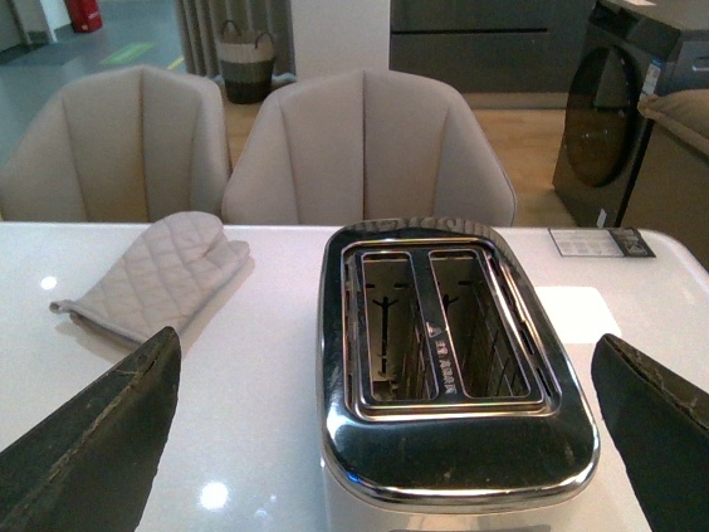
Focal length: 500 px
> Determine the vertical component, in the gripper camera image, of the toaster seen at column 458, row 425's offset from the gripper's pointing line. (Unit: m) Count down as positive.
0.149
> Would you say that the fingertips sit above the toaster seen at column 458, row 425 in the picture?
yes
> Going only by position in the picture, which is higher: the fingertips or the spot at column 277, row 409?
the fingertips
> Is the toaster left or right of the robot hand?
right
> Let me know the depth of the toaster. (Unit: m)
0.263
